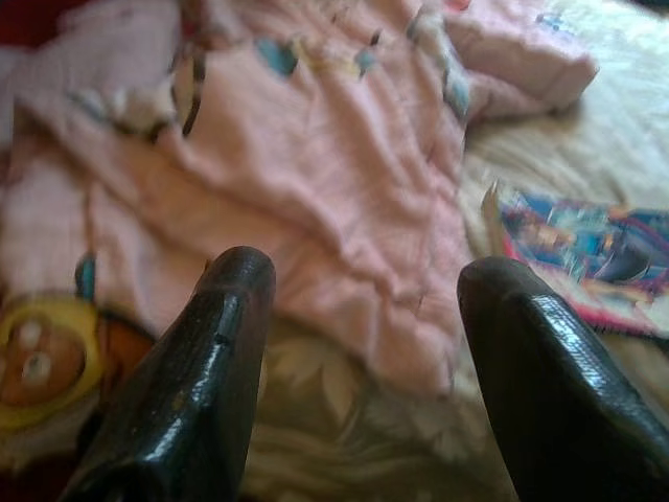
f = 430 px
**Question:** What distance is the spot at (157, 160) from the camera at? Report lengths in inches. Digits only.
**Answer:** 11.9

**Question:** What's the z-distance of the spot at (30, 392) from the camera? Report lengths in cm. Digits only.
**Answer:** 23.0

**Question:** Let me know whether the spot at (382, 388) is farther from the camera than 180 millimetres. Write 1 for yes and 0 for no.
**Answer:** 1

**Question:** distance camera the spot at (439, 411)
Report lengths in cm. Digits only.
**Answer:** 30.1

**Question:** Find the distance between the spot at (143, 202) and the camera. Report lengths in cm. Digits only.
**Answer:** 29.0

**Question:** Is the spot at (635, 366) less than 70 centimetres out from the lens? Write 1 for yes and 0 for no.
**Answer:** 1

